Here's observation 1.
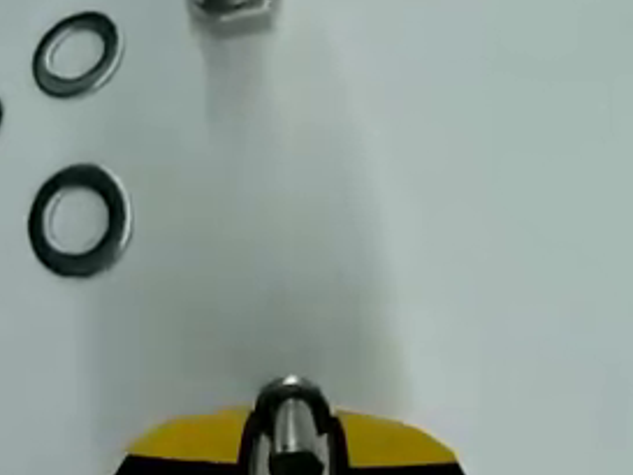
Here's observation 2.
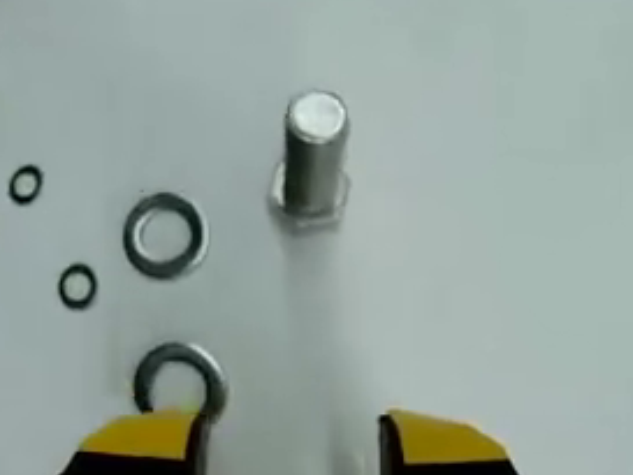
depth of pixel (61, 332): 17.9cm
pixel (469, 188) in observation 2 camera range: 20.6cm
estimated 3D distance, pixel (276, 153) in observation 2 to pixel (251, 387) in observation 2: 9.6cm
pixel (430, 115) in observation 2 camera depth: 21.5cm
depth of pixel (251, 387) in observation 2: 17.9cm
